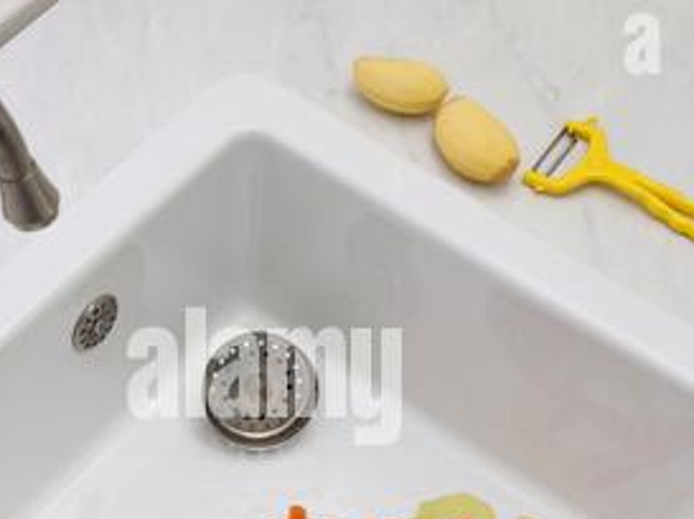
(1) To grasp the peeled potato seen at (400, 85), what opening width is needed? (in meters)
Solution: 0.04
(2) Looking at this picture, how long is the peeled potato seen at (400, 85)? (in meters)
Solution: 0.07
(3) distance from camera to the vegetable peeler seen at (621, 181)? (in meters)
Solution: 1.84
